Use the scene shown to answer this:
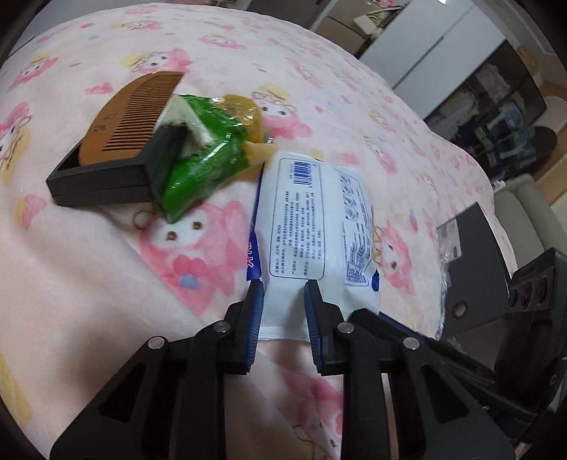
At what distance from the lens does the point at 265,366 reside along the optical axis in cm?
9.8

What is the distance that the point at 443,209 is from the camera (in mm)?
395

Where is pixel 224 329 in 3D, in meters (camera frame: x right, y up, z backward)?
(-0.022, -0.038, -0.075)

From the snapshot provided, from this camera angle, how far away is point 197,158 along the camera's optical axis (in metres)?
0.114

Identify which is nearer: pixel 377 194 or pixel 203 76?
pixel 203 76

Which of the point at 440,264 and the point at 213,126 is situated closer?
the point at 213,126

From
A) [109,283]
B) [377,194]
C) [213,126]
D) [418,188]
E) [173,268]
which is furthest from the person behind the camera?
[418,188]

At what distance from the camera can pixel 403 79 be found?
4.280 ft

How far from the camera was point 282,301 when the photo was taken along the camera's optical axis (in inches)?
4.57

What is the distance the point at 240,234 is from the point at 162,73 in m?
0.151

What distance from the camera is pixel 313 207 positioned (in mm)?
148

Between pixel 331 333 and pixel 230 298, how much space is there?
2.24 inches

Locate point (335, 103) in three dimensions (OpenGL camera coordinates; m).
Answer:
(0.095, 0.226, -0.332)

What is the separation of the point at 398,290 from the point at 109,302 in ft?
0.733

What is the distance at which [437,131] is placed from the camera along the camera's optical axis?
1.477m

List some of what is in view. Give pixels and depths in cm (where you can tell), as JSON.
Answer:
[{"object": "pink cartoon-print blanket", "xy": [88, 282]}, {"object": "black box", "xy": [471, 269]}, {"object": "green packet", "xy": [205, 160], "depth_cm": 11.7}, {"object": "white-and-blue wipes pack", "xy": [312, 226], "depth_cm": 13.9}, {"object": "black tray", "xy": [106, 185], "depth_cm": 7.1}]

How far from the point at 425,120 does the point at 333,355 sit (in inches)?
86.40

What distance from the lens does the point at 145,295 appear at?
76 mm
